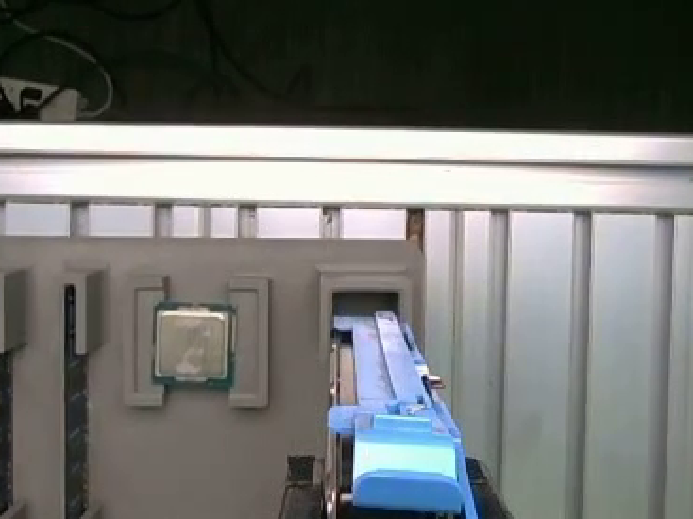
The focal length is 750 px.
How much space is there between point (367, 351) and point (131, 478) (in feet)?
0.637

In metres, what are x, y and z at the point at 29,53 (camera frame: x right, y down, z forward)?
(-0.503, -0.326, 1.157)

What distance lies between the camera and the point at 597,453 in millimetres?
364

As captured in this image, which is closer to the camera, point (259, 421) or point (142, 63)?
point (259, 421)

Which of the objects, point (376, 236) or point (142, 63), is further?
point (142, 63)

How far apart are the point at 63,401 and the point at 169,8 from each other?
956mm

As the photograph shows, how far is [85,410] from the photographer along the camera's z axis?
347 mm

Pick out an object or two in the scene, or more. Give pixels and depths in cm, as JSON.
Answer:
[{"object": "disk", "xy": [403, 467], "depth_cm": 13.1}, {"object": "grey tray", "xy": [289, 276], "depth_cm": 34.5}]

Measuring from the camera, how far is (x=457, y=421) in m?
0.361

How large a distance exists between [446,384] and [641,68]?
0.989m

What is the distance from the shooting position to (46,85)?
45.55 inches

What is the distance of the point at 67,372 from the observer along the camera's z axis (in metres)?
0.326

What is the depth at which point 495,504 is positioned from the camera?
5.27 inches

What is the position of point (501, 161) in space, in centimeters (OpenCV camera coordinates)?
(7.3, -4.7, 35.1)

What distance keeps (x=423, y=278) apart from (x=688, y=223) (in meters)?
0.129

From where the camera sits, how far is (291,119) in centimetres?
117.0

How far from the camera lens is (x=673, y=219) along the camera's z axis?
13.95 inches

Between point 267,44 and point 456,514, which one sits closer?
point 456,514
